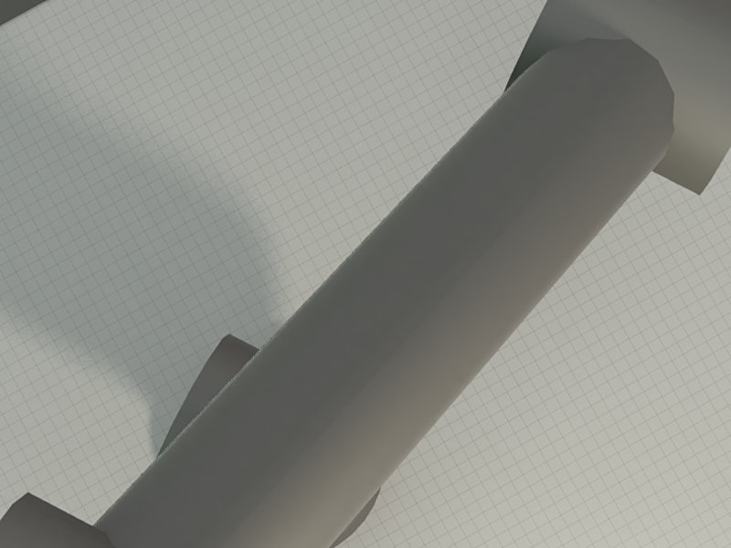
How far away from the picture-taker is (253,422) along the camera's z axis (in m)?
0.846

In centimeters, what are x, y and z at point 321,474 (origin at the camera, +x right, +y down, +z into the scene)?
(-1.7, 7.5, 84.5)

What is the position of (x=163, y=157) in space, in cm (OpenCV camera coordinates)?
(-12.5, -7.2, 138.5)

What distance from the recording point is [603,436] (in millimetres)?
1365

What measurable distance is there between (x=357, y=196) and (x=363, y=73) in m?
0.077

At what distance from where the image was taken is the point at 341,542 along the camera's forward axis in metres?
1.329

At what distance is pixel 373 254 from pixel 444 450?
0.473 meters

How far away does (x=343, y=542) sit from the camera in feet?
4.463

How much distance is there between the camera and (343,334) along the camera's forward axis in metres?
0.875

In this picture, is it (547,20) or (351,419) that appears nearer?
(351,419)

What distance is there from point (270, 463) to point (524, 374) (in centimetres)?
55.0

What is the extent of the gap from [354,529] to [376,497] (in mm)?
23

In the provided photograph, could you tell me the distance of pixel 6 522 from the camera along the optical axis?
79.1 centimetres

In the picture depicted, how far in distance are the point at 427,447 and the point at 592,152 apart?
443 millimetres

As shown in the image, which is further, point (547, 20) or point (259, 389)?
point (547, 20)

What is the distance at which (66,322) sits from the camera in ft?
4.512

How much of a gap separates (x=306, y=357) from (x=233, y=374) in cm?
32.0

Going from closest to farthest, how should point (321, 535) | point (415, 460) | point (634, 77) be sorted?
point (321, 535) < point (634, 77) < point (415, 460)

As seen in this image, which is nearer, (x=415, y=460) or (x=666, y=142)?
(x=666, y=142)

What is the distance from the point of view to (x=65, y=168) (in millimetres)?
1385

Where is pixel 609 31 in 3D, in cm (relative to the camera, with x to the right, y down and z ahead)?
(10.8, -10.7, 99.0)

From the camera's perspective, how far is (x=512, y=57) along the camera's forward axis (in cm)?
139.0

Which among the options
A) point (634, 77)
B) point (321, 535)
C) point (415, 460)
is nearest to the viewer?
point (321, 535)
